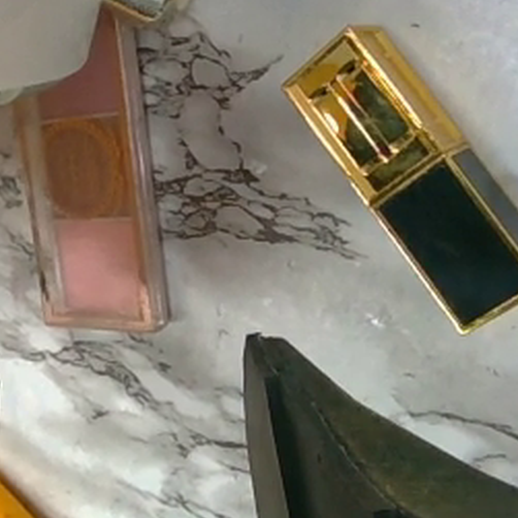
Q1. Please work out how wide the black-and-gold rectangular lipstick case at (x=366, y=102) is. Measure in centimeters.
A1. Something like 2.6 cm.

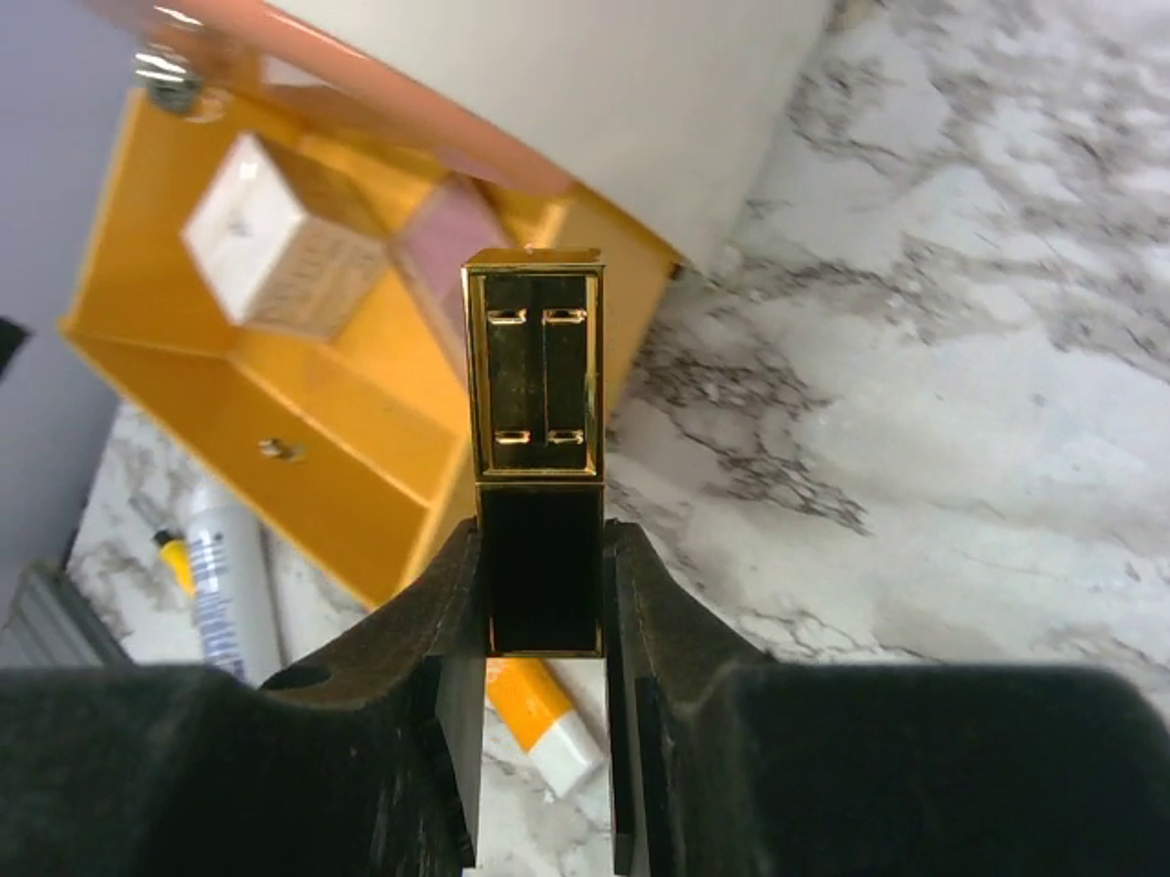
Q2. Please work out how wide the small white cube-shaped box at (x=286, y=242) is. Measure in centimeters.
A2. Something like 7.3 cm.

